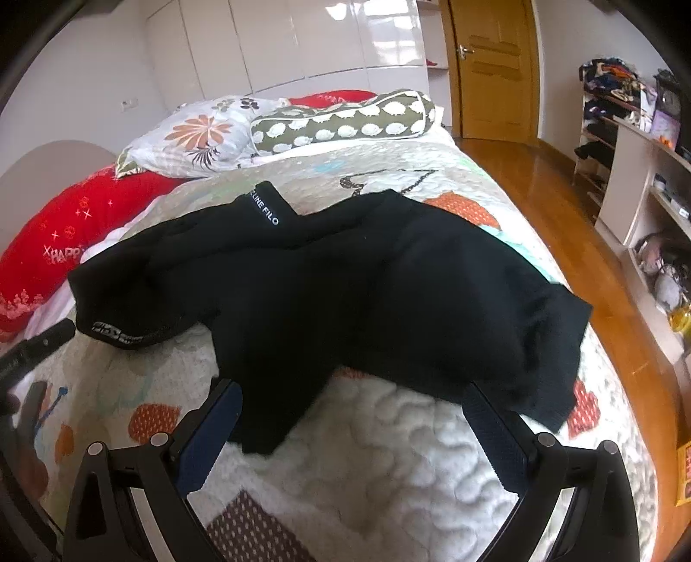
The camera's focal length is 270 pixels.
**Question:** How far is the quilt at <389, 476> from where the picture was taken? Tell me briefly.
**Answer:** 11.5 cm.

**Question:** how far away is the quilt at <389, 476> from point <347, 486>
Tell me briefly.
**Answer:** About 2.2 cm.

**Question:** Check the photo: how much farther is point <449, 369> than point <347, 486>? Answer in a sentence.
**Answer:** That's about 2.6 cm.

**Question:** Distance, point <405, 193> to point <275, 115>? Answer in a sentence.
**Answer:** It comes to 42.6 cm.

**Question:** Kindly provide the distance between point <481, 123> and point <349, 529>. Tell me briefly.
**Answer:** Looks like 291.3 cm.

